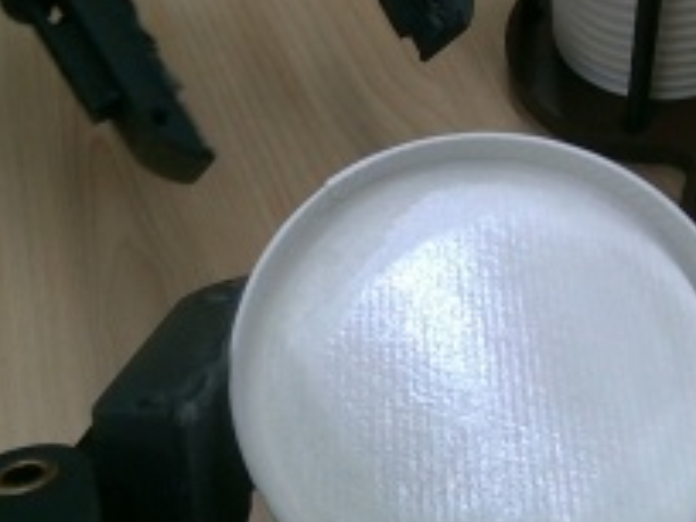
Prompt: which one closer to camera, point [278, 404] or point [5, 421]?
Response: point [278, 404]

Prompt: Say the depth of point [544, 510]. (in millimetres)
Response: 70mm

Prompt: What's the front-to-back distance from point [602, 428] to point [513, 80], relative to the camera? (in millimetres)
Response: 187mm

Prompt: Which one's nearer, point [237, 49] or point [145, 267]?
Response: point [145, 267]

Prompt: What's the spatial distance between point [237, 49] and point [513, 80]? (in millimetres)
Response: 123mm

